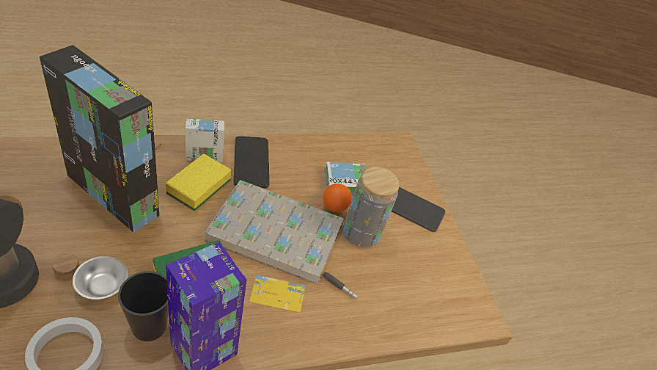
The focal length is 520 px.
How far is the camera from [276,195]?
100.8 centimetres

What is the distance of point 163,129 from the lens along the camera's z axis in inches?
91.14

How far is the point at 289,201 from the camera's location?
3.290ft

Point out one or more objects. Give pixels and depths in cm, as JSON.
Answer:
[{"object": "box", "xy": [204, 139], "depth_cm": 102.4}, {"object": "plug", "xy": [338, 284], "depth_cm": 90.5}, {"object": "sponge", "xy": [198, 181], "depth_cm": 98.5}]

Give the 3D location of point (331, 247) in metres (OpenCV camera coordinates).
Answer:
(0.005, 0.113, 0.943)

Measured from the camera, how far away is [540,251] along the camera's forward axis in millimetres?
2218

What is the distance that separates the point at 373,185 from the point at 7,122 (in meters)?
1.923

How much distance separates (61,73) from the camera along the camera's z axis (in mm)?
777

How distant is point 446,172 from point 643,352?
1057 mm

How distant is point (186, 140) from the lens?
102.1 centimetres

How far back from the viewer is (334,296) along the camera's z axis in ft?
2.953

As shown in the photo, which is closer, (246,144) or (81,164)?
(81,164)

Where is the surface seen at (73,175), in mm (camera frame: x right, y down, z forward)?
(-465, -18, 955)

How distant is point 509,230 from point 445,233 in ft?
4.406

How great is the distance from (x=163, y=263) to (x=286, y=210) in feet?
0.805

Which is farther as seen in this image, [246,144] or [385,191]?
[246,144]

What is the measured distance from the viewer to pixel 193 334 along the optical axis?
0.661 metres

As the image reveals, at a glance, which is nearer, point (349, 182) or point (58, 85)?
point (58, 85)
